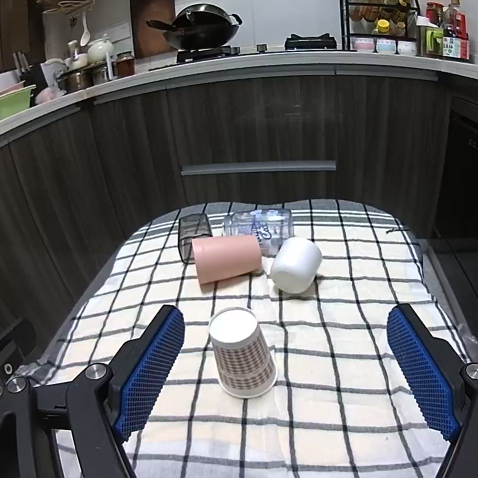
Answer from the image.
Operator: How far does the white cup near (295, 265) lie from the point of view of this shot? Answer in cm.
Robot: 43.1 cm.
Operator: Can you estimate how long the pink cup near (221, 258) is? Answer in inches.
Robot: 4.1 in.
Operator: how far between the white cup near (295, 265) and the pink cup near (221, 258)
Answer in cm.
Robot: 11.6 cm.
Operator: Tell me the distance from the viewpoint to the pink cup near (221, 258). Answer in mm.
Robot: 460 mm.
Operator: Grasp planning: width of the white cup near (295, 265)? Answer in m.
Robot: 0.062 m.
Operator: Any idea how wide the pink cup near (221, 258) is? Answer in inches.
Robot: 2.6 in.
